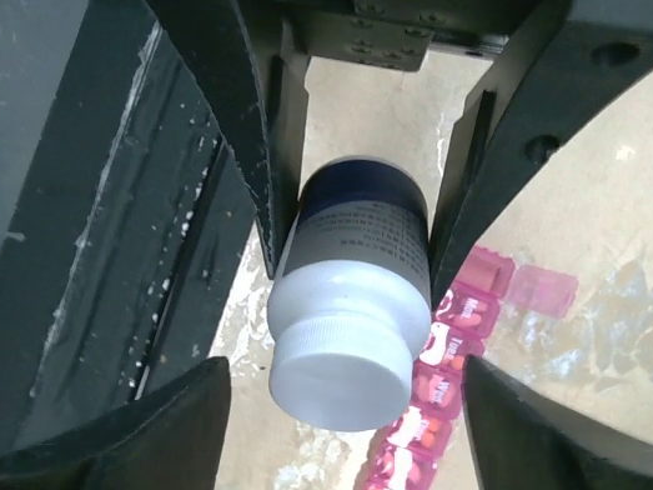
8 cm of clearance, enough for the lid at (341, 371)?
1) Yes
2) No
1)

How wide do my fingers need to spread to hold the white bottle?
1) 4.5 cm
2) 1.2 cm
3) 2.3 cm
1)

